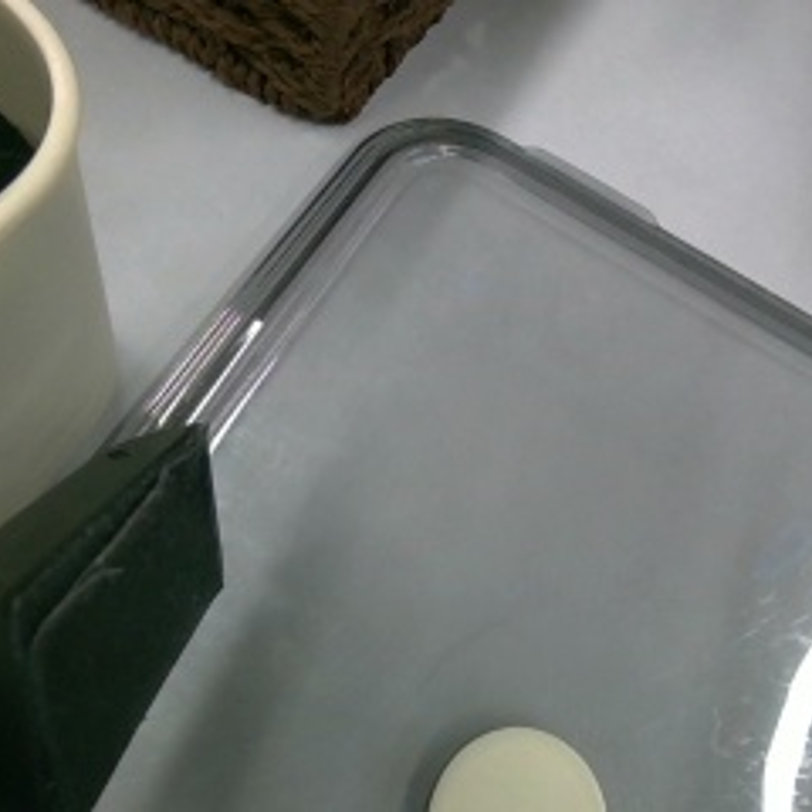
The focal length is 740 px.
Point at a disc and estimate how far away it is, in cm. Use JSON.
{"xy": [515, 776], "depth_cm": 13.8}
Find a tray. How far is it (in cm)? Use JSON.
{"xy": [573, 340], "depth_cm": 18.6}
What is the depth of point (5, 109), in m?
0.107
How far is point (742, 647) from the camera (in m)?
0.166
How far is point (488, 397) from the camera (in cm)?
17.3
